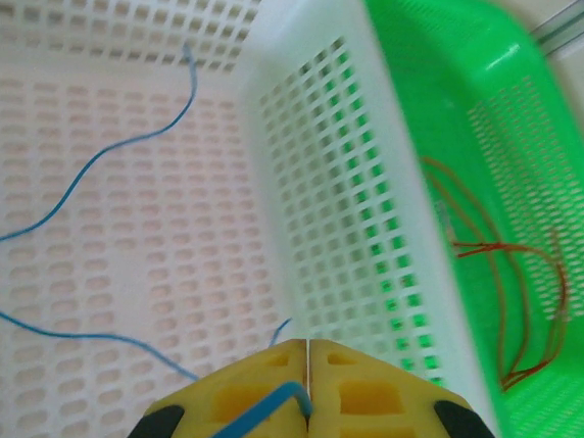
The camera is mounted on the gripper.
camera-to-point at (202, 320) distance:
23.3 centimetres
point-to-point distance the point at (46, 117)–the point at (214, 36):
11.0 centimetres
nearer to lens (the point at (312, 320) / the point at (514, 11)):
the point at (312, 320)
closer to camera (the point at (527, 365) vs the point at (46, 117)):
the point at (46, 117)
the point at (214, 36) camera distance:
25.4 centimetres
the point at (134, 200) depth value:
23.3 centimetres
